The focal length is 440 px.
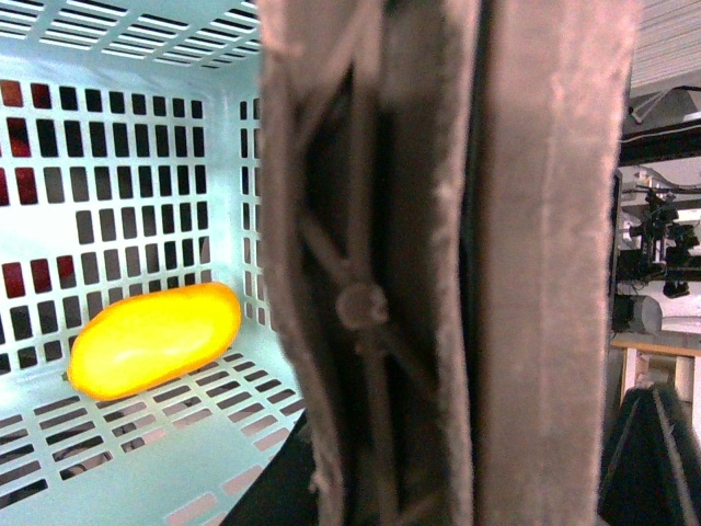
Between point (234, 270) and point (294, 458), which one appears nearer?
point (294, 458)

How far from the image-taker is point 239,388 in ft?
0.96

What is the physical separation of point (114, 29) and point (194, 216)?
0.14 meters

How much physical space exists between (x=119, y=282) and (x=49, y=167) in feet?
0.27

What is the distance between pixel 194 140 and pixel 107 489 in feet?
0.71

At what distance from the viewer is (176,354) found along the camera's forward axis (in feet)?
0.92

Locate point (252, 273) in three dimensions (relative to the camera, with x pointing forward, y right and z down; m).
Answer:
(0.320, -0.071, 0.003)

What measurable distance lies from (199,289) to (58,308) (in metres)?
0.09

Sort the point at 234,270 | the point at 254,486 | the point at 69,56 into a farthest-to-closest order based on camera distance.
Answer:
the point at 234,270 → the point at 69,56 → the point at 254,486

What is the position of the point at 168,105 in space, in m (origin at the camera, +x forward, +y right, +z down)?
(0.286, -0.120, -0.107)

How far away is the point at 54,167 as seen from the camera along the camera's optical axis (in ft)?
0.82

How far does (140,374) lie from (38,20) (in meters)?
0.19

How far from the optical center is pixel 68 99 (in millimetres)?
245

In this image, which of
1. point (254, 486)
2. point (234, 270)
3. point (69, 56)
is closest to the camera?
point (254, 486)

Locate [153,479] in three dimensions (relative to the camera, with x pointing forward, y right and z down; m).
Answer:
(0.220, -0.099, 0.107)

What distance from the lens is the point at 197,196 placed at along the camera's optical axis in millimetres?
313

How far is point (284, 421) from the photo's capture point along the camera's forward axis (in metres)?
0.27

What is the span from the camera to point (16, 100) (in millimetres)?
229

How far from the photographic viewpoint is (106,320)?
26.5 centimetres

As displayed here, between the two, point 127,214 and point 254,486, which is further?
point 127,214

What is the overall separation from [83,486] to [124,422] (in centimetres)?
4.5

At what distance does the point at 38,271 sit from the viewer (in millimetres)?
258
